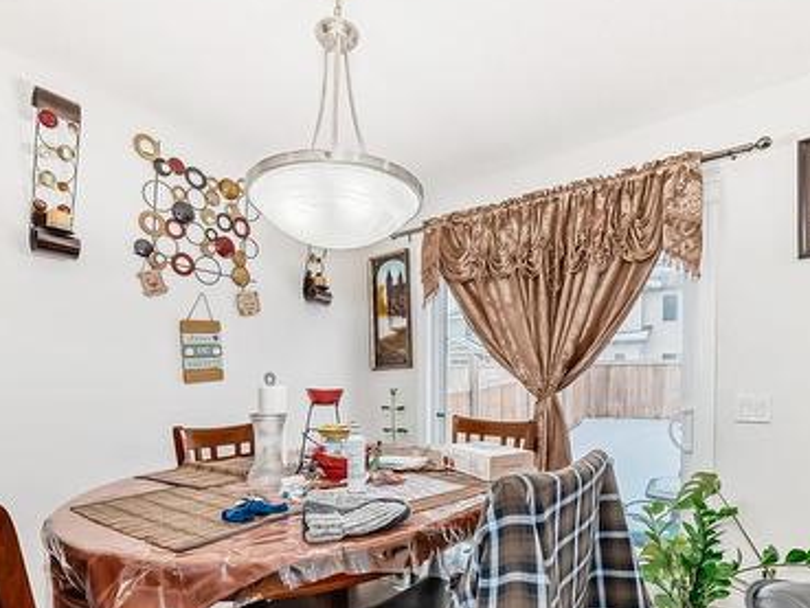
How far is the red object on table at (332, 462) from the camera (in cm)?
158.5
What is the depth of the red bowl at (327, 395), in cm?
174.0
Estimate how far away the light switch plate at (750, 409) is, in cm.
201.2
